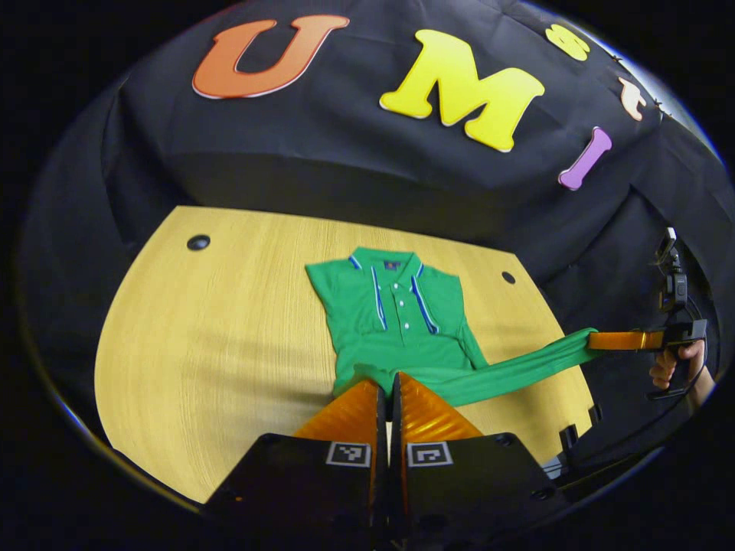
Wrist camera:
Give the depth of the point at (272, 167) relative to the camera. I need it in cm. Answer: Around 46.0 cm.
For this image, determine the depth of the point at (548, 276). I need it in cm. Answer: Around 86.1 cm.
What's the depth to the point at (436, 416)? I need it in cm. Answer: Around 8.9 cm.
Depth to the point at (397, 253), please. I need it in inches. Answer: Around 22.7 in.
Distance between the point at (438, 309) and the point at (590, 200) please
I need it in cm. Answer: Around 76.3 cm.
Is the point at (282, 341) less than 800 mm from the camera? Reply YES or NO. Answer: YES.
